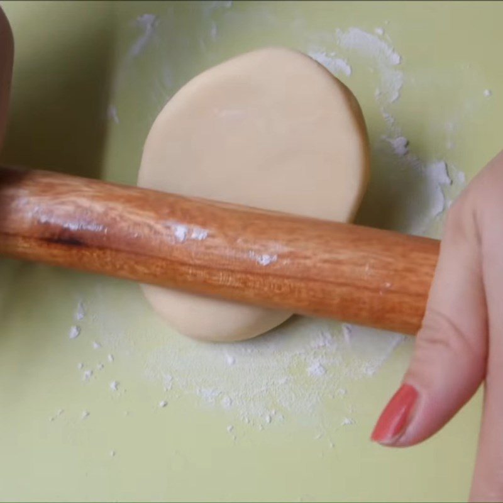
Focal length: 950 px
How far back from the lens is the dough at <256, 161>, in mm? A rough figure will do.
approximately 290 mm

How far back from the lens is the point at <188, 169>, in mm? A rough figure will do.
approximately 298 mm

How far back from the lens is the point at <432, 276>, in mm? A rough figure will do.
approximately 246 mm

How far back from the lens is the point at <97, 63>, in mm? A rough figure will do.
approximately 339 mm

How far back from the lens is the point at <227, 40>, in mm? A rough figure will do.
approximately 337 mm

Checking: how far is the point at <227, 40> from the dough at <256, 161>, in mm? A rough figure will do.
approximately 67 mm

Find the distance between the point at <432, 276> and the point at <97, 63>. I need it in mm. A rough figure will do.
approximately 157 mm

